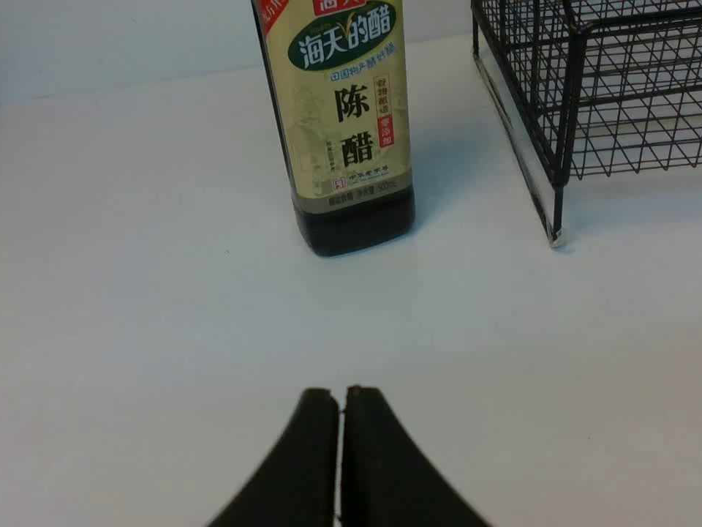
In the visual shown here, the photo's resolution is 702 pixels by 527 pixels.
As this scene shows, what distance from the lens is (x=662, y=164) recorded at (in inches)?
15.67

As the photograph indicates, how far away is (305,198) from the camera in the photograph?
0.346m

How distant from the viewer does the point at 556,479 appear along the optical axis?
0.847ft

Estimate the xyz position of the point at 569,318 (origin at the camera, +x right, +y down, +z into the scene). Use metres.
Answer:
(0.104, 0.026, 0.320)

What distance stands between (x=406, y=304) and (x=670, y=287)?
0.127 metres

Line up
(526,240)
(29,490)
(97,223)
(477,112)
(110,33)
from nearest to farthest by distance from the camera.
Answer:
(29,490)
(526,240)
(97,223)
(477,112)
(110,33)

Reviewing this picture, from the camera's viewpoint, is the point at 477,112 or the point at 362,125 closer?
the point at 362,125

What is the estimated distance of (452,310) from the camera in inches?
13.05

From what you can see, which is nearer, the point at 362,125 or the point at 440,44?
the point at 362,125

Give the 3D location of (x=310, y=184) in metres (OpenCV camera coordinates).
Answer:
(-0.021, -0.041, 0.340)

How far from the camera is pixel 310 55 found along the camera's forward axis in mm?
298

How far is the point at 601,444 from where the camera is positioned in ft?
0.878

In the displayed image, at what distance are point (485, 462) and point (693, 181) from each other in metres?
0.226

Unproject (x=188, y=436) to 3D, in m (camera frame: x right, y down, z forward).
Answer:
(-0.072, 0.077, 0.290)

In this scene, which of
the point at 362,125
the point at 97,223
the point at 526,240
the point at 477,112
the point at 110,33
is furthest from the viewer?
the point at 110,33

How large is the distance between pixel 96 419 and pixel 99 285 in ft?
0.322

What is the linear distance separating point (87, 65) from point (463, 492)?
485 mm

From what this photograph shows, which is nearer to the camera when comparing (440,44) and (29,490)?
(29,490)

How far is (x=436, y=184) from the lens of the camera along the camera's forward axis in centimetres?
41.5

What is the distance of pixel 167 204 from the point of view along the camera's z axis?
1.418 ft

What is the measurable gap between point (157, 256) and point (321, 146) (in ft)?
0.431

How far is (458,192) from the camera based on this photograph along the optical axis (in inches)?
15.97

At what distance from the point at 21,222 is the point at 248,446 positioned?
0.831ft
